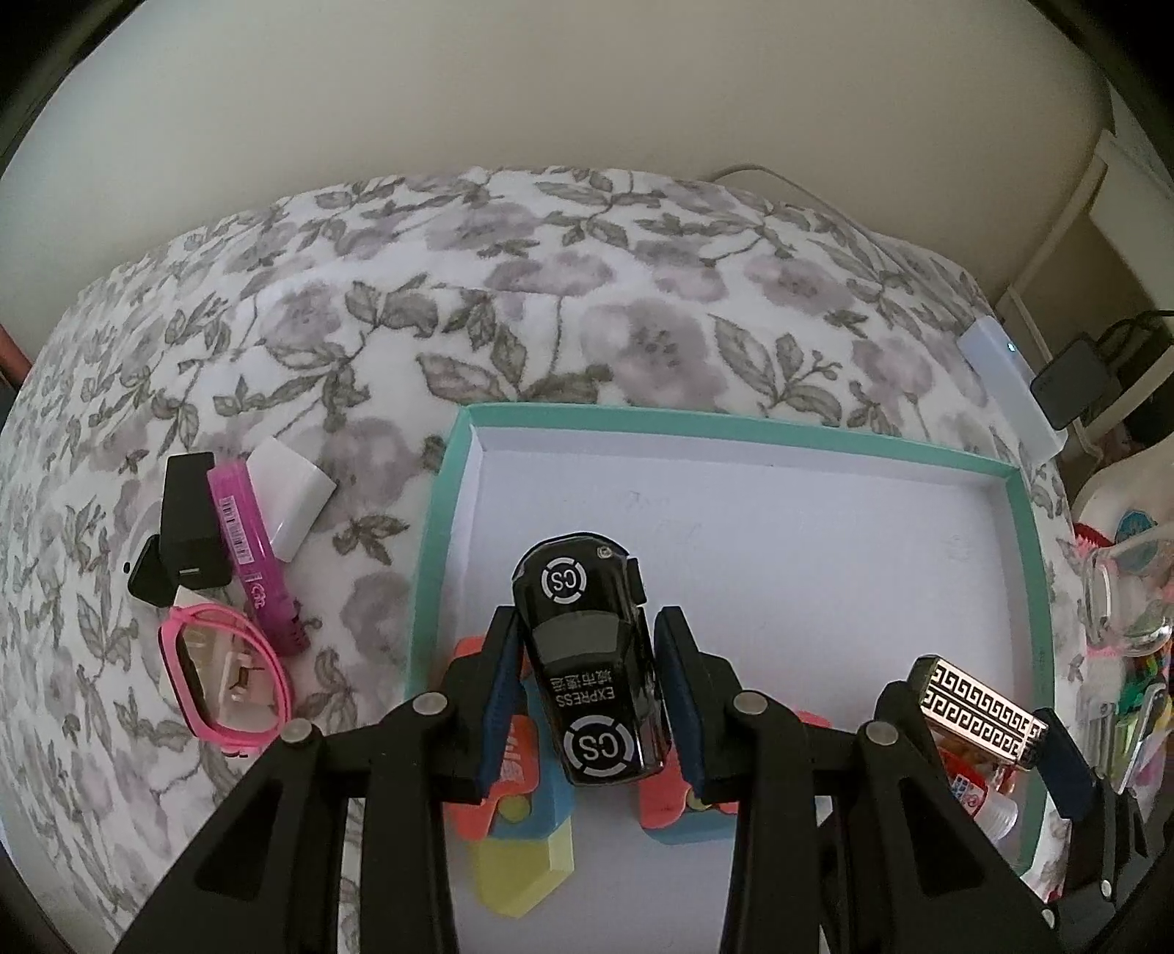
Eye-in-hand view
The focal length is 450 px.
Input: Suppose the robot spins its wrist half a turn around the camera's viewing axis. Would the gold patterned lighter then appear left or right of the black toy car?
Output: left
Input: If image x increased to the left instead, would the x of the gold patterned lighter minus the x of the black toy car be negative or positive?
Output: negative
